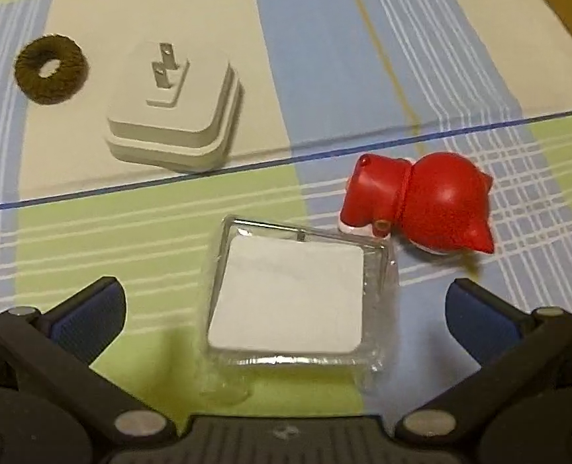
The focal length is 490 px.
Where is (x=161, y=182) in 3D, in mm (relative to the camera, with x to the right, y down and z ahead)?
(-63, -24, 242)

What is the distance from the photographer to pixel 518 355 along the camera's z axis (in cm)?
8.0

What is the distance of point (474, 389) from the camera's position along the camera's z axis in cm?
7.2

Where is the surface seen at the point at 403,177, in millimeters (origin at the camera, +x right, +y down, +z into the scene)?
(52, -23, 212)

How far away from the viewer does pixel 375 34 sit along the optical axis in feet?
0.963

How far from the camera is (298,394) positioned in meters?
0.202

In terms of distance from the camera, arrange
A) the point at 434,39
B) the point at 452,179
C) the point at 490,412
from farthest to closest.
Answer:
the point at 434,39 > the point at 452,179 > the point at 490,412

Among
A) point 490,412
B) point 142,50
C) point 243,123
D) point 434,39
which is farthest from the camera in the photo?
point 434,39

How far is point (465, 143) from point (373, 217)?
8.7cm

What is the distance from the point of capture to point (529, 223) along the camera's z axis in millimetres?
242

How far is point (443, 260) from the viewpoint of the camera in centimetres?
23.1

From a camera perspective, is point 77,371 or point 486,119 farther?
point 486,119

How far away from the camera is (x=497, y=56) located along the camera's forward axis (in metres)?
0.293

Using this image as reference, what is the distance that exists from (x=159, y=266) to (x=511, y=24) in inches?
11.38

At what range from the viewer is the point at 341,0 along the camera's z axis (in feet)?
1.002

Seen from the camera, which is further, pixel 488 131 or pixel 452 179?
pixel 488 131

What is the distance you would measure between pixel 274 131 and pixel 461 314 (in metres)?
0.160

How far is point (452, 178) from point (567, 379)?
0.131 m

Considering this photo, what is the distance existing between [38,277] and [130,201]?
0.197ft

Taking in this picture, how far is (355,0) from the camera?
1.004 feet

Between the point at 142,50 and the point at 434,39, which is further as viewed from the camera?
the point at 434,39

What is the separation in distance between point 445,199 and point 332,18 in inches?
6.35

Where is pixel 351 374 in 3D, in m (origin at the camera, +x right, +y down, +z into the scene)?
(0.028, 0.062, 0.207)
